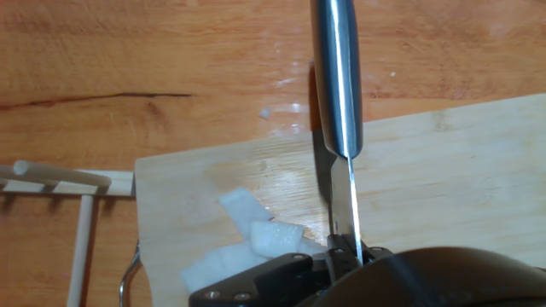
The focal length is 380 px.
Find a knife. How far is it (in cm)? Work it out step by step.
Pixel: (330, 59)
Opposite edges: (323, 132), (362, 130)
Apparent size = √((362 - 323)² + (132 - 130)²) = 39 px
Physical size ≈ 1.8 cm
Depth = focal length · physical size / apparent size = 380 · 1.8 / 39 = 17.5 cm
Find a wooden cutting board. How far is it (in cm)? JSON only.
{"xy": [450, 162], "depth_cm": 28.5}
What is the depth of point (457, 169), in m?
0.28
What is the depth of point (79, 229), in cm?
30.5
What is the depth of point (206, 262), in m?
0.28
